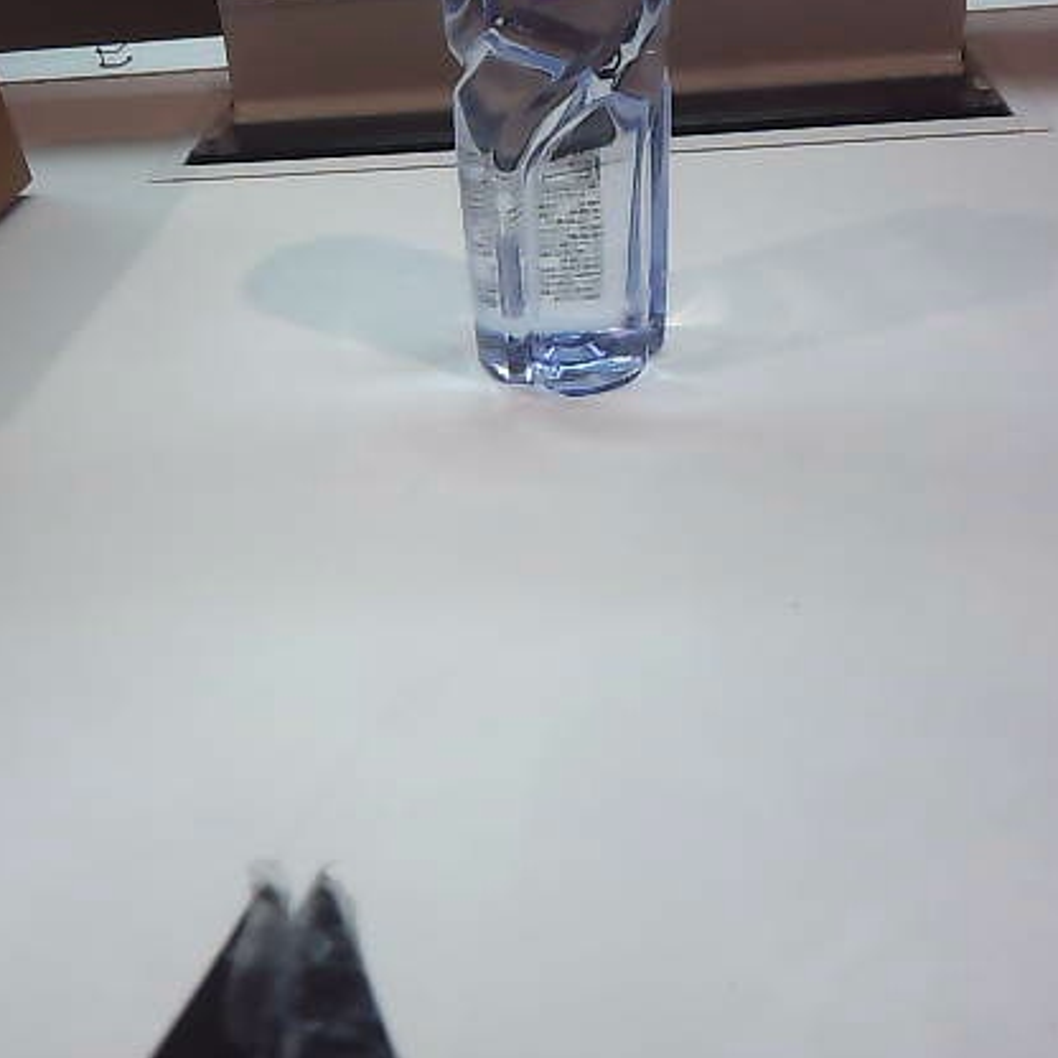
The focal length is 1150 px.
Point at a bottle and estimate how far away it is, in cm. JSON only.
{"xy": [565, 123], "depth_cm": 31.6}
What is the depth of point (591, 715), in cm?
26.1
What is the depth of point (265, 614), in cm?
30.0
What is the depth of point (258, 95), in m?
0.628
